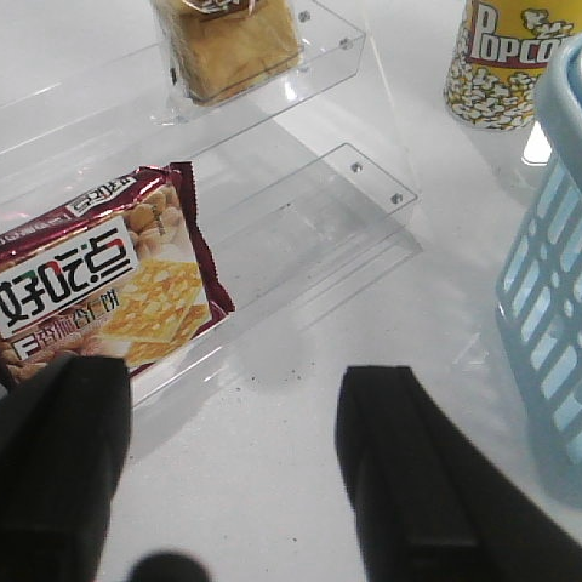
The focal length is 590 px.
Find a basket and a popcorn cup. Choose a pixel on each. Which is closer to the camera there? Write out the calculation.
Basket: at (560, 284), depth ≈ 32.3 cm
Popcorn cup: at (509, 39), depth ≈ 46.8 cm
Depths: 32.3 < 46.8
Closer to the camera: basket
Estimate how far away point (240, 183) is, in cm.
50.2
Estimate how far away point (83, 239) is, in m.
0.303
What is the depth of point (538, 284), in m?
0.350
